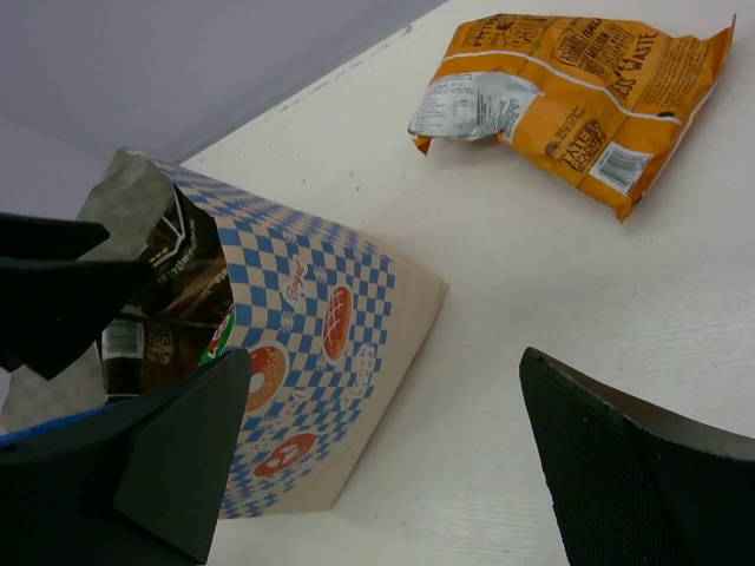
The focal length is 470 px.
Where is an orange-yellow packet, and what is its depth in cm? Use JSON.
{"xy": [596, 97], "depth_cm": 37.6}
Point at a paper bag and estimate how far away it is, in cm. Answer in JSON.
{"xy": [332, 313], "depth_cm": 30.7}
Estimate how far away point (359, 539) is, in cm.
46.7
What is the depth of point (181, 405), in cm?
9.9
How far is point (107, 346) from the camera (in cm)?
39.3
